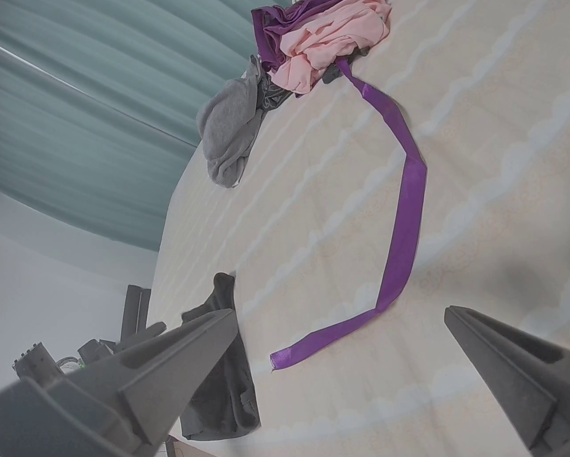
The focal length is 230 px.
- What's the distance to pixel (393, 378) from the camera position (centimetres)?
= 12.4
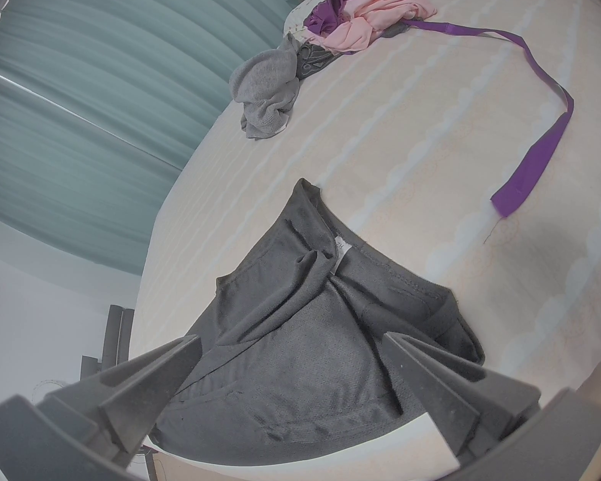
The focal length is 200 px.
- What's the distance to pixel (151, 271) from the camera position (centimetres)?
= 73.0
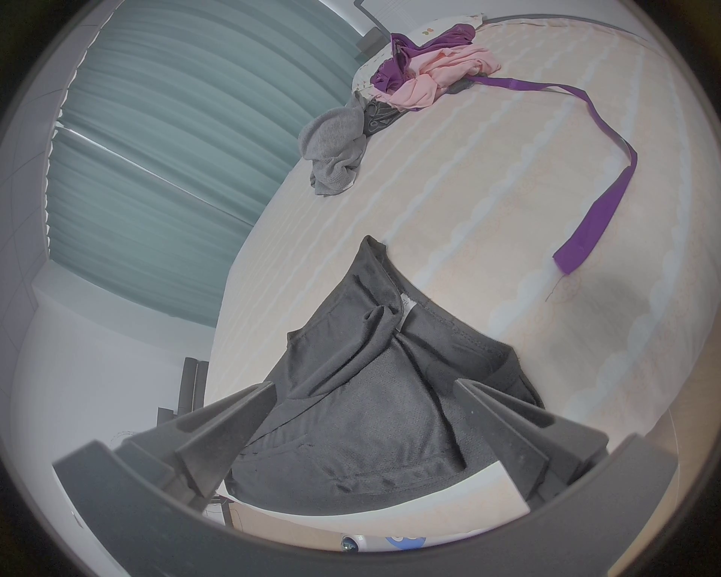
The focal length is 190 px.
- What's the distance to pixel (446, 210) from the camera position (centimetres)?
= 17.8
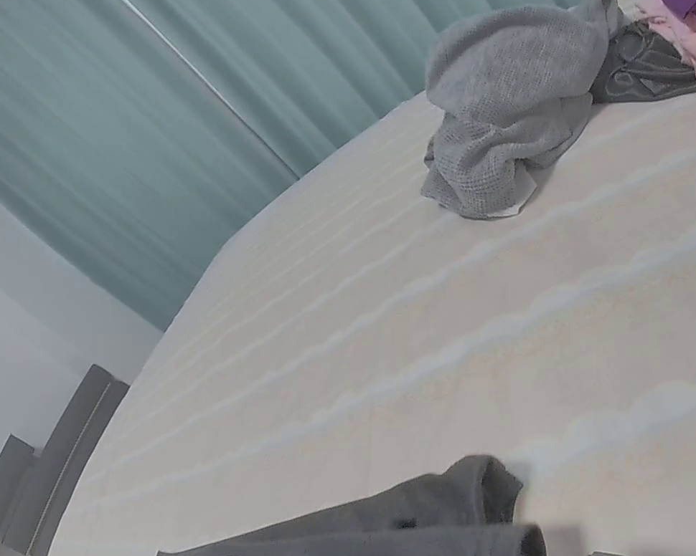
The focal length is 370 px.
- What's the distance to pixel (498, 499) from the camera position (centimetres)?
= 11.0
